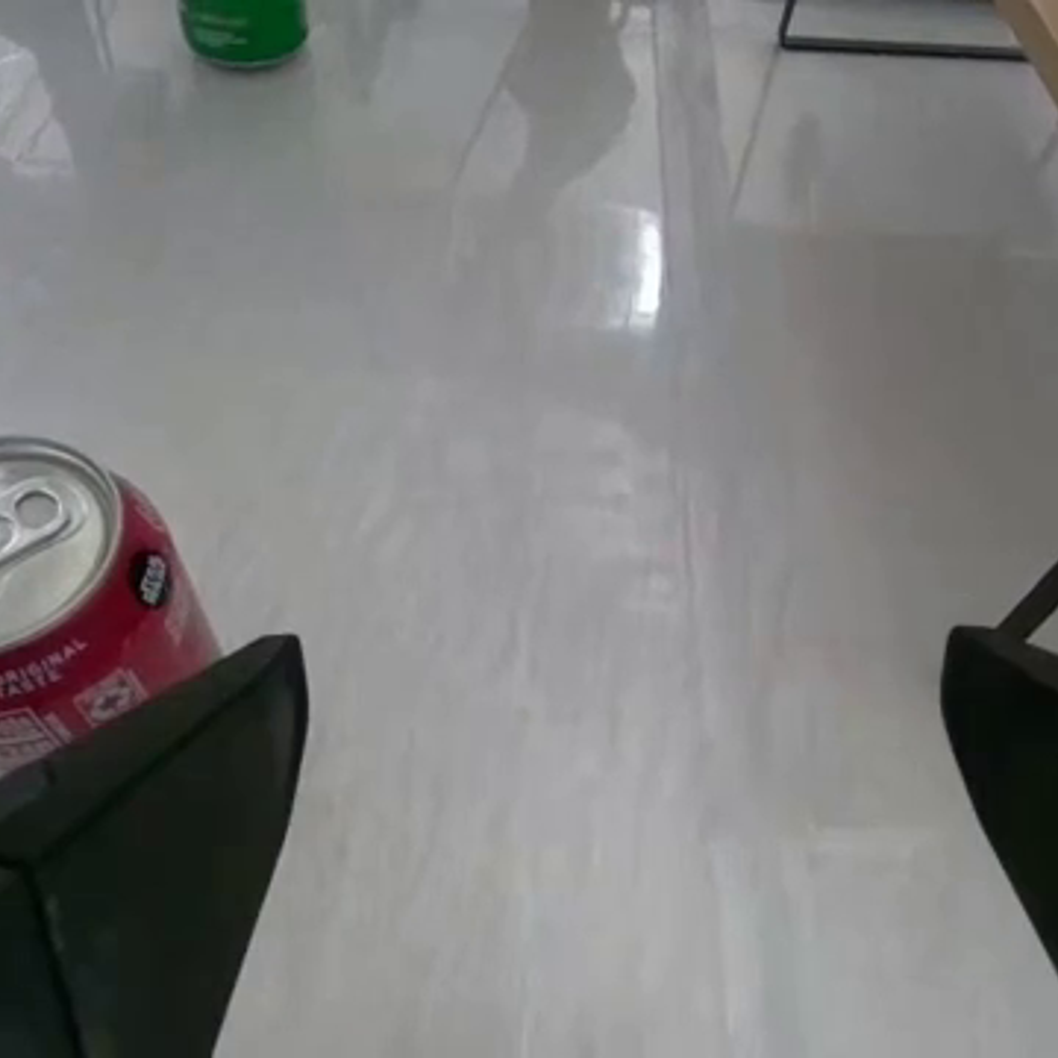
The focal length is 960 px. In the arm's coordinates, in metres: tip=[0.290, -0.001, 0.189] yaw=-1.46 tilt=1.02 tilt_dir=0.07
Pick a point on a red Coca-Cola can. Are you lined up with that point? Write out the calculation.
Red Coca-Cola can: at (27, 621)
Going straight down, the gripper lands at: (531, 1033)
Offset right in the image ≈ -0.107 m
Offset up in the image ≈ 0.048 m
Image right, in the arm's axes = (cos(yaw), sin(yaw)) = (cos(-1.46), sin(-1.46)) = (0.111, -0.994)
Image up, in the arm's axes = (-sin(yaw), cos(yaw)) = (0.994, 0.111)
Move = offset right × image right + offset up × image up = -0.107 × (0.111, -0.994) + 0.048 × (0.994, 0.111) = (0.036, 0.112) m
Goal = tip + move = (0.290, -0.001) + (0.036, 0.112) = (0.326, 0.111) m
Distance to move = √(0.036² + 0.112²) = 0.118 m
Lined up (within 0.02 m)? 0.118 ≥ 0.02, so no
